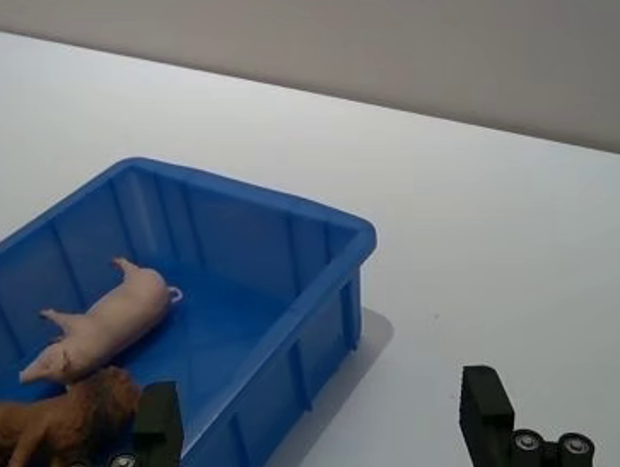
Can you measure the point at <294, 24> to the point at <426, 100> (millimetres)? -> approximately 137 mm
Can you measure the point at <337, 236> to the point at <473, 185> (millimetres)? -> approximately 173 mm
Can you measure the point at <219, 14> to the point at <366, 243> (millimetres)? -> approximately 395 mm
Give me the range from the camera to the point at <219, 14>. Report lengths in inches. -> approximately 25.2 in
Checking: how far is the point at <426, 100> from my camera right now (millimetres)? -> approximately 566 mm
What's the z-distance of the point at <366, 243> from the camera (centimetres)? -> approximately 32.7 cm
